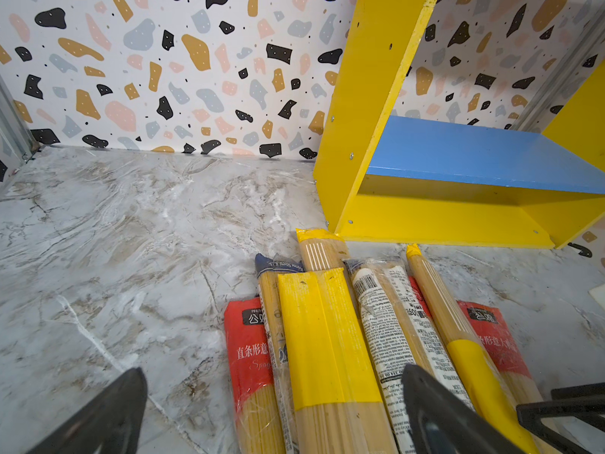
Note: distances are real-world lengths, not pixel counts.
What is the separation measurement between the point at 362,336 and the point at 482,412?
122 millimetres

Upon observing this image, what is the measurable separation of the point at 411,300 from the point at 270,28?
507 millimetres

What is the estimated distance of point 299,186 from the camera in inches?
22.40

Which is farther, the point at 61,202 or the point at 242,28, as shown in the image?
the point at 242,28

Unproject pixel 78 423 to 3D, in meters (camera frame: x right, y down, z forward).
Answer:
(-0.060, 0.049, 0.059)

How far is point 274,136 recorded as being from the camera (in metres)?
0.636

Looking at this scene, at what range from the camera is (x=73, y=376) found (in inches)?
9.50

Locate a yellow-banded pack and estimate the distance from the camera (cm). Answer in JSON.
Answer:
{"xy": [326, 333], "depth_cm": 26.3}

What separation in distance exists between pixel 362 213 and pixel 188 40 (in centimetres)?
45.3

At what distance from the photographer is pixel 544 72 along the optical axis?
0.694 metres

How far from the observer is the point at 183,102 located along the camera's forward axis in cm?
53.2

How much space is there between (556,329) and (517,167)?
253 mm

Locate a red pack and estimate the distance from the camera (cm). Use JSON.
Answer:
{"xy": [248, 353], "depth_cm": 27.3}

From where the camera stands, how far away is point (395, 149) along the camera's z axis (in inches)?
17.19

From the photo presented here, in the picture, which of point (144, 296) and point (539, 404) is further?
point (144, 296)

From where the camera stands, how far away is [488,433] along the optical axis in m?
0.066

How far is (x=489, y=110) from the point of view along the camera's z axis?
2.398ft

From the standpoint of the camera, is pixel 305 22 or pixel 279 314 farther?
pixel 305 22

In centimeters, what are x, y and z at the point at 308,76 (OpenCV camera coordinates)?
(0.9, -30.1, 57.1)
